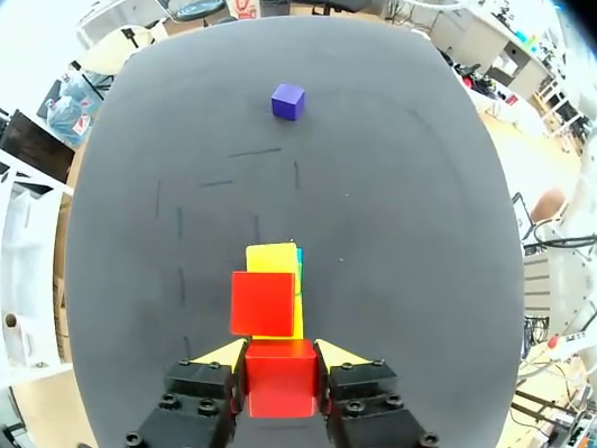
Looking at the purple cube at column 287, row 99 and the red cube at column 263, row 295, the camera sits closer to the red cube.
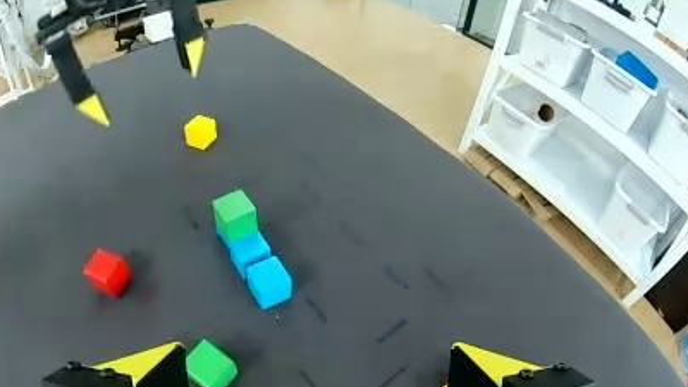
Looking at the green cube at column 210, row 367 and the yellow cube at column 200, row 131, the camera sits closer to the green cube.
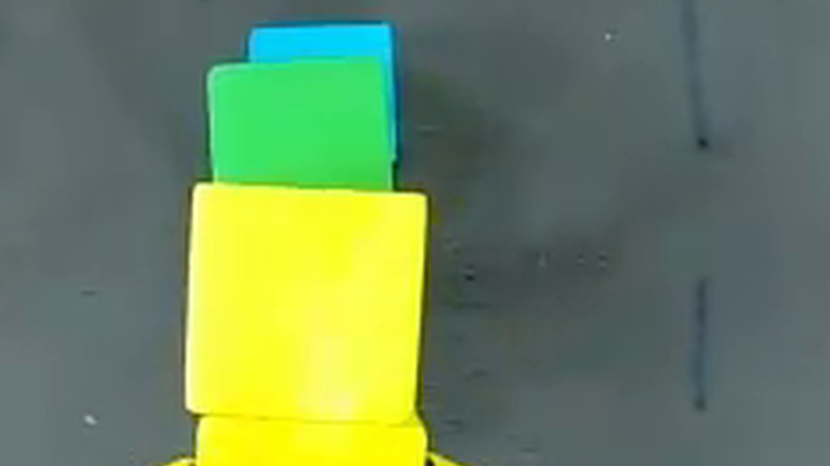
Looking at the green cube at column 292, row 120 and the yellow cube at column 299, row 275, the camera sits closer to the yellow cube.
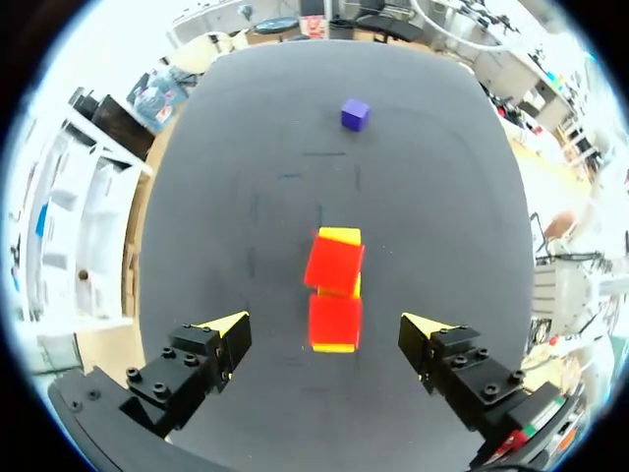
Looking at the purple cube at column 355, row 113 and the top red cube at column 332, row 269, the camera sits closer to the top red cube.
